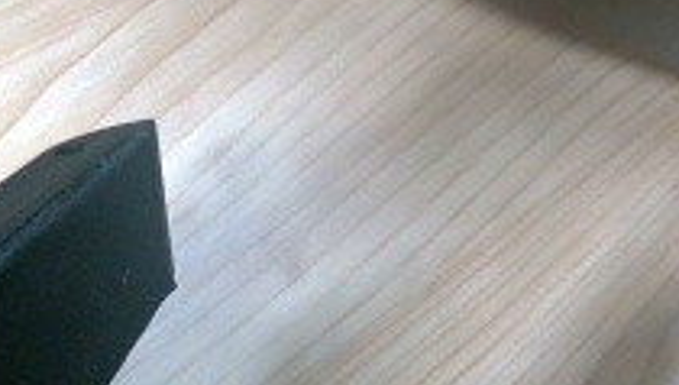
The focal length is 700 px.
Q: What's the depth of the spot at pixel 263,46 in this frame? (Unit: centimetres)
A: 15.0 centimetres.
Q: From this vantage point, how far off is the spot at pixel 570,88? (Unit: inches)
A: 5.5 inches.
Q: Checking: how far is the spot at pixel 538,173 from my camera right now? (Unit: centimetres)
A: 13.3 centimetres.
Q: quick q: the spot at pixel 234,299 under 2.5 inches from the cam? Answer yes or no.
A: No.
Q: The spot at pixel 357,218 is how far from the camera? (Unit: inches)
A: 5.3 inches.
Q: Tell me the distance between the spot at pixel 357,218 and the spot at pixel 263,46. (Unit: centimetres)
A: 4.3 centimetres.
